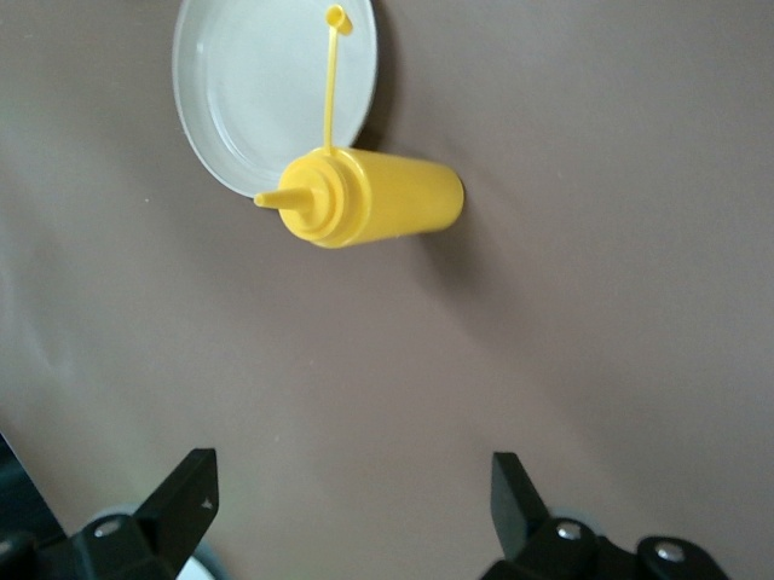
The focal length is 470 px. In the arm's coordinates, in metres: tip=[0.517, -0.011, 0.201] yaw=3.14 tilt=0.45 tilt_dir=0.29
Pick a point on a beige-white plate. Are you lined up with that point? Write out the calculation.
Beige-white plate: pixel (260, 85)
Spot straight below the gripper: (486, 314)
Error right in the picture ≈ -0.187 m
Error up in the picture ≈ 0.169 m
Picture right, in the arm's axes = (cos(yaw), sin(yaw)) = (cos(3.14), sin(3.14)) = (-1.000, 0.002)
Picture up, in the arm's axes = (-sin(yaw), cos(yaw)) = (-0.002, -1.000)
Move = error right * picture right + error up * picture up = -0.187 * (-1.000, 0.002) + 0.169 * (-0.002, -1.000) = (0.187, -0.169) m
Goal = tip + move = (0.517, -0.011) + (0.187, -0.169) = (0.704, -0.180) m
Length of the move = sqrt(0.187^2 + (-0.169)^2) = 0.252 m
Lined up (within 0.02 m)? 0.252 >= 0.02, so no
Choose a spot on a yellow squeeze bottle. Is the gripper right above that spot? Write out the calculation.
Yellow squeeze bottle: pixel (370, 199)
Spot straight below the gripper: (486, 314)
Error right in the picture ≈ -0.030 m
Error up in the picture ≈ 0.086 m
Picture right, in the arm's axes = (cos(yaw), sin(yaw)) = (cos(3.14), sin(3.14)) = (-1.000, 0.002)
Picture up, in the arm's axes = (-sin(yaw), cos(yaw)) = (-0.002, -1.000)
Move = error right * picture right + error up * picture up = -0.030 * (-1.000, 0.002) + 0.086 * (-0.002, -1.000) = (0.030, -0.086) m
Goal = tip + move = (0.517, -0.011) + (0.030, -0.086) = (0.547, -0.097) m
Length of the move = sqrt(0.030^2 + (-0.086)^2) = 0.091 m
Lined up (within 0.02 m)? 0.091 >= 0.02, so no
